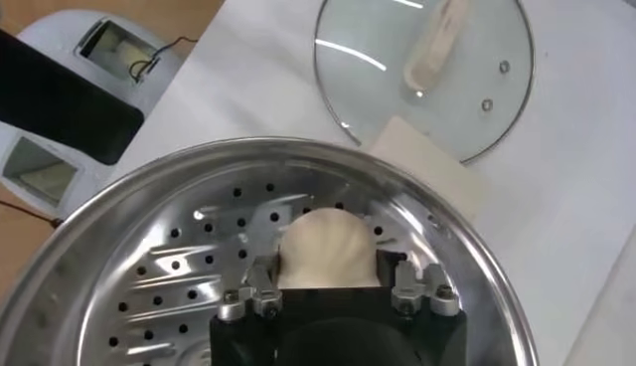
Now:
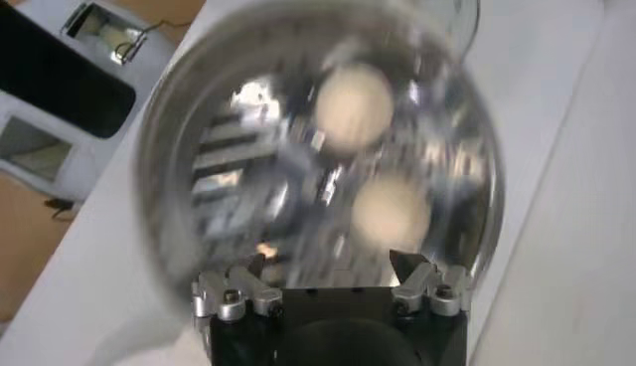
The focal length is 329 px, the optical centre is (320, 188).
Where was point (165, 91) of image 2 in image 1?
[31, 277]
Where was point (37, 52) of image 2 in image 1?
[35, 82]
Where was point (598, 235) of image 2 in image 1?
out of view
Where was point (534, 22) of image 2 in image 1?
[604, 89]
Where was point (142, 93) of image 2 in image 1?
[151, 117]
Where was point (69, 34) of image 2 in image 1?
[82, 53]
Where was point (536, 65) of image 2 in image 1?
[601, 146]
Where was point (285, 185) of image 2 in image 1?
hidden
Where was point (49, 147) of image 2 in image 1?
[56, 168]
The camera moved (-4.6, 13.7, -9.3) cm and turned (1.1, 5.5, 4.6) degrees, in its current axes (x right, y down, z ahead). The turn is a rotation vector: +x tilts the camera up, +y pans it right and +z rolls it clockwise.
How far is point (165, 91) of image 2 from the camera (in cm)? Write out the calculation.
Match in image 1: (31, 277)
Lens distortion: small
Corrected for the turn = (31, 277) rotated by (-1.1, -5.5, -4.6) degrees = (-23, 319)
Shift in y = 319 - 91 = 228 px
Pixels from centre = 319 - 188 = 131 px
Depth = (focal length * move down - pixels from centre * move ahead) / shift = (329 * 13.7 - 131 * (-9.3)) / 228 = (4507.3 - (-1218.3)) / 228 = 5725.6 / 228 = 25.1 cm
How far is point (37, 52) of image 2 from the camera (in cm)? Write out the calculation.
Match in image 1: (35, 82)
Lens distortion: small
Corrected for the turn = (35, 82) rotated by (-1.1, -5.5, -4.6) degrees = (-32, 106)
Shift in x = -32 - 37 = -69 px
Pixels from centre = -32 - 320 = -352 px
Depth = (focal length * move right - pixels from centre * move ahead) / shift = (329 * (-4.6) - (-352) * (-9.3)) / (-69) = (-1513.4 - 3273.6) / (-69) = -4787 / (-69) = 69.4 cm
